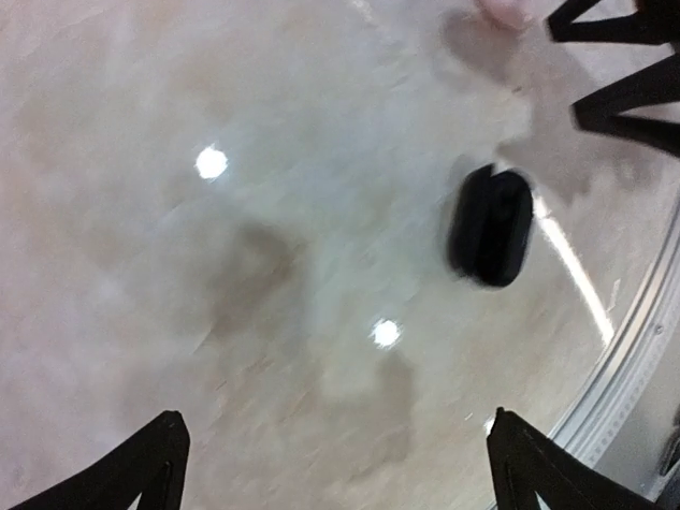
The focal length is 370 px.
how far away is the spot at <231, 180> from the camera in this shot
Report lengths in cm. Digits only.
16.2
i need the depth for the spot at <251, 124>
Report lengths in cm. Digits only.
16.2
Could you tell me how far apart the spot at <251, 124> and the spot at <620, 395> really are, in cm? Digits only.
39.9
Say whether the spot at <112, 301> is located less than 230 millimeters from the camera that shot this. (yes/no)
Yes
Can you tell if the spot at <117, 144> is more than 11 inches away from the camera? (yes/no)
No
